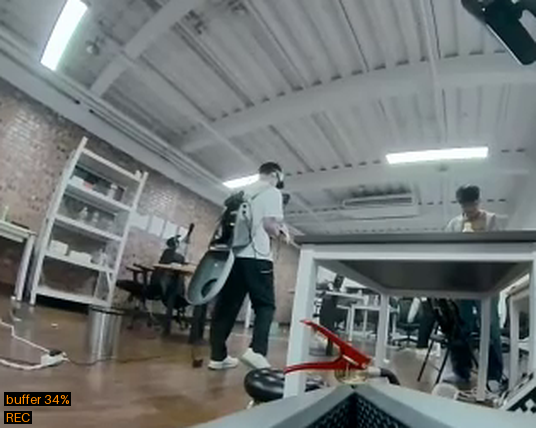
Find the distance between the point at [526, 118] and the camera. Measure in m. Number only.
2.00
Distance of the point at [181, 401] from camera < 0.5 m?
no
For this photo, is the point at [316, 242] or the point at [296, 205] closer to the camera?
point at [316, 242]
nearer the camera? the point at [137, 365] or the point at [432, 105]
point at [137, 365]
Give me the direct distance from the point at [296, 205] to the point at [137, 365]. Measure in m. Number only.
4.47
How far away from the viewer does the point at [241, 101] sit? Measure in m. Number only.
3.42
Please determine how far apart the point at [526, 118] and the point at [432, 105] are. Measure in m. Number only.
1.20
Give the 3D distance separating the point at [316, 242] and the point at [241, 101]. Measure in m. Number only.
3.06
